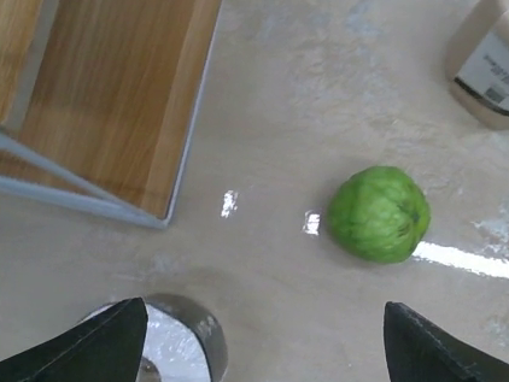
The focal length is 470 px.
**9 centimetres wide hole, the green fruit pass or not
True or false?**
true

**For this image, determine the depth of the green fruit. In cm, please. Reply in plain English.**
Its depth is about 32.3 centimetres.

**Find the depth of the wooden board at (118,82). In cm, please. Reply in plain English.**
About 38.1 centimetres from the camera.

